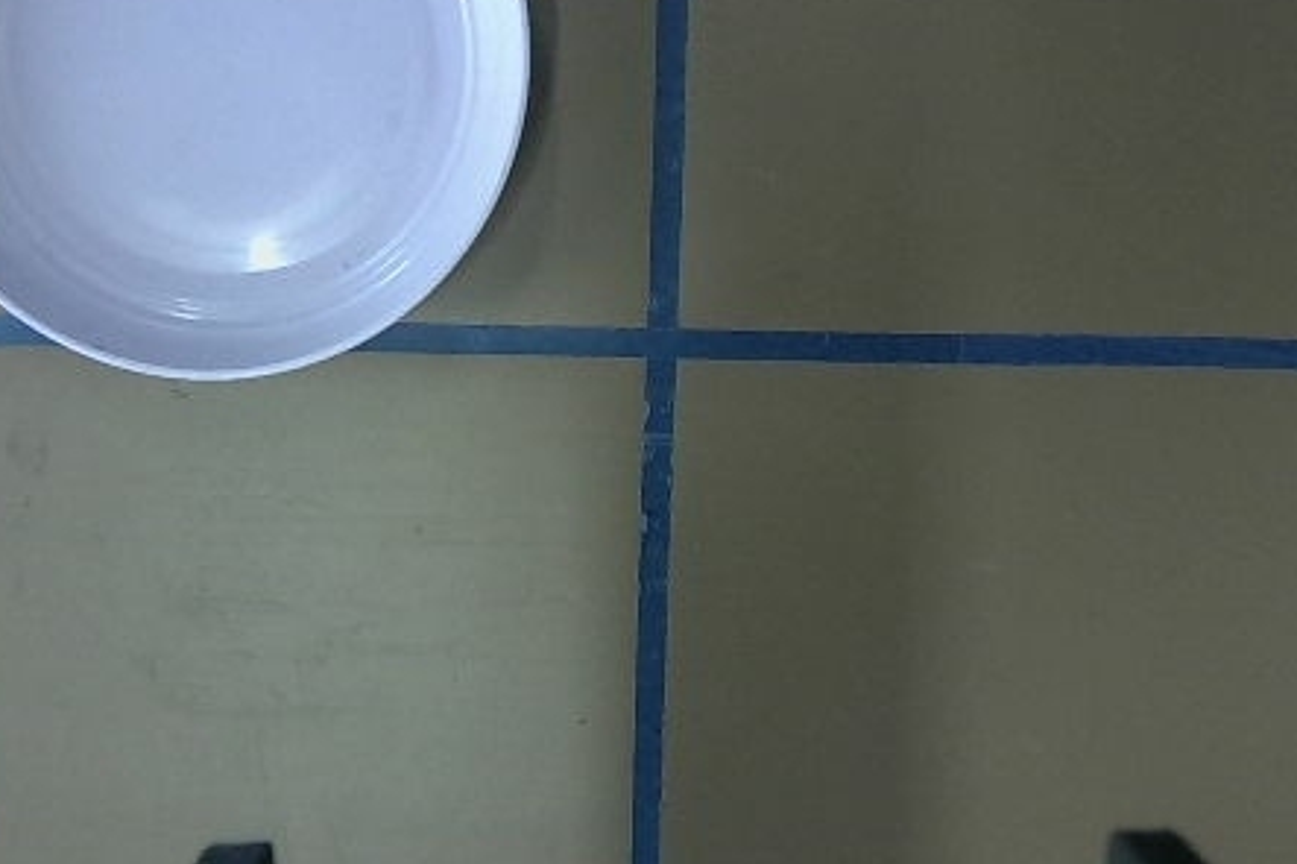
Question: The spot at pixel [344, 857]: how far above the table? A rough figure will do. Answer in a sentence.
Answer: Its height is 0 centimetres.

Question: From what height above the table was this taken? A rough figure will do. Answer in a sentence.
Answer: It's 44 centimetres up.

